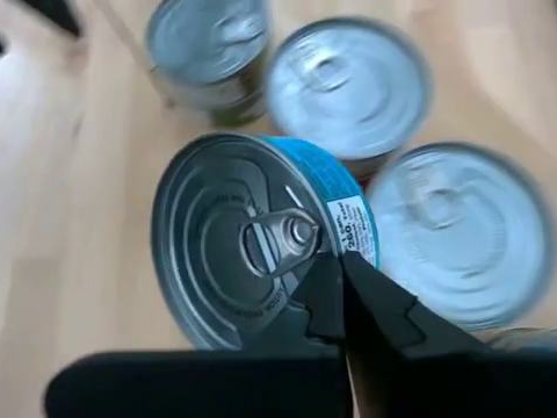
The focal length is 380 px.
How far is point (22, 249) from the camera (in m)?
0.324
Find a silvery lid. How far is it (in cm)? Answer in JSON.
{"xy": [347, 85], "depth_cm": 20.0}
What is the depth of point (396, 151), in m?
0.191
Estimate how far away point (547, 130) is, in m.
0.326
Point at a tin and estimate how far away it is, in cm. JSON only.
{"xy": [261, 207], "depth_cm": 12.6}
